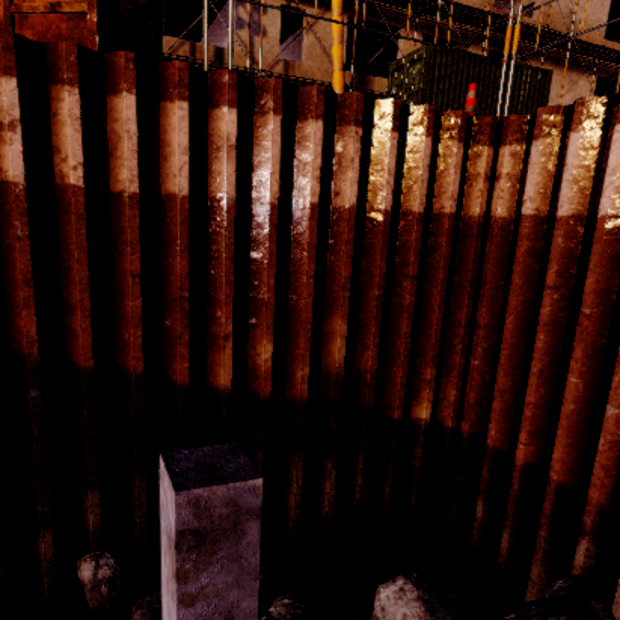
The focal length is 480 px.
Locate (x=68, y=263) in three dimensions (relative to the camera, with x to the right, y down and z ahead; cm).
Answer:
(-240, -45, 471)

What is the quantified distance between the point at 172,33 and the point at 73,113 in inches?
1001

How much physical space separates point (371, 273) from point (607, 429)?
3.12 metres

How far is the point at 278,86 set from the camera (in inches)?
209

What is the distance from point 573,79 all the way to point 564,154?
2753 cm

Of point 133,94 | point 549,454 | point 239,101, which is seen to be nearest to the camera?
point 133,94

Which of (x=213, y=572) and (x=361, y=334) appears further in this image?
(x=361, y=334)

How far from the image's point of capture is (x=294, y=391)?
19.8 ft

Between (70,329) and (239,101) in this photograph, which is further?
(239,101)

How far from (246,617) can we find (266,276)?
3450mm

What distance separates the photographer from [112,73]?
467 cm

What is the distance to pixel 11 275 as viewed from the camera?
4508mm

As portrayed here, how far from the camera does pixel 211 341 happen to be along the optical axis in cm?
551

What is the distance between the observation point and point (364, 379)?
6443 mm

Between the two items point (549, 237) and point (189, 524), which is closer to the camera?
point (189, 524)

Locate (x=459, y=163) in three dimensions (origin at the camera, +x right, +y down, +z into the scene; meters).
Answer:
(1.88, -1.84, 6.48)

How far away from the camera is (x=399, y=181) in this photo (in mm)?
6298

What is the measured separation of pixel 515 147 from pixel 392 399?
3.61 meters

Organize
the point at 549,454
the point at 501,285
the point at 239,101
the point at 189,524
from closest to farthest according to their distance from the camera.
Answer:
the point at 189,524
the point at 239,101
the point at 549,454
the point at 501,285

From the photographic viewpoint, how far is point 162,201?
507 centimetres

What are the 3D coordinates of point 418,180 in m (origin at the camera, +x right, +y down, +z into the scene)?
(1.33, -1.59, 6.27)

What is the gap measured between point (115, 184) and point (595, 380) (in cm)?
557

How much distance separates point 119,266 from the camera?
194 inches
